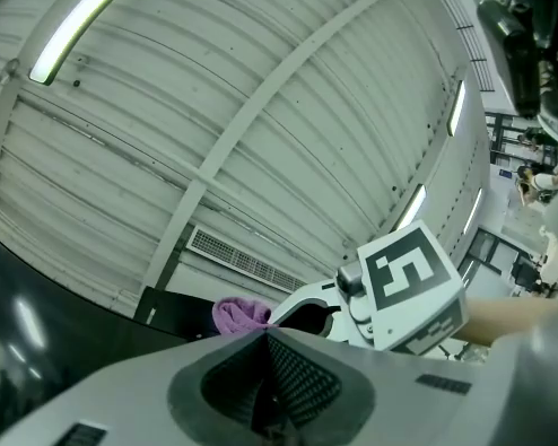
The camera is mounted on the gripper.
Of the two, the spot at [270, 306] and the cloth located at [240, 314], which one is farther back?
The spot at [270, 306]
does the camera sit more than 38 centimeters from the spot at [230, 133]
Yes
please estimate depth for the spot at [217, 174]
115.1 centimeters
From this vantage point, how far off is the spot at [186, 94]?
91.2 centimeters
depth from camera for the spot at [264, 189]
131.6 centimeters
